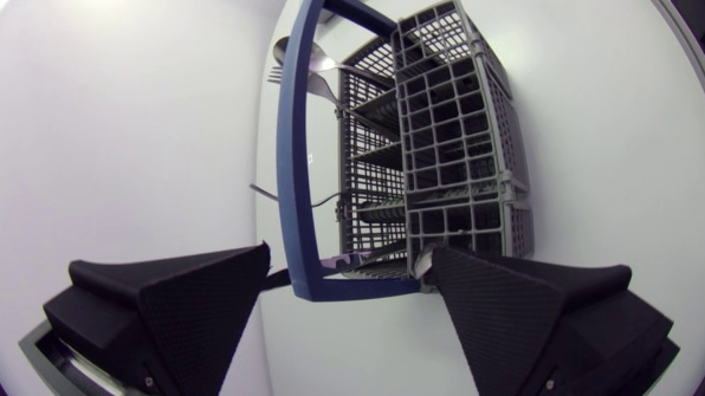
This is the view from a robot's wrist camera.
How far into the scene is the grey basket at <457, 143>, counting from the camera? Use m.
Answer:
0.165 metres
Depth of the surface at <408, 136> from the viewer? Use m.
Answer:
0.191 metres
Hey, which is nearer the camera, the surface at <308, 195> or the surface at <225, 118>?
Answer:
the surface at <308, 195>
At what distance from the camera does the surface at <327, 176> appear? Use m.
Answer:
0.460 metres
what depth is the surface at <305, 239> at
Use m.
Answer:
0.122 metres
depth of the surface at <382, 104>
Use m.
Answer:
0.242 metres
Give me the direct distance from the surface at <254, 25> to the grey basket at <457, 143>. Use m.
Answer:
0.981 metres
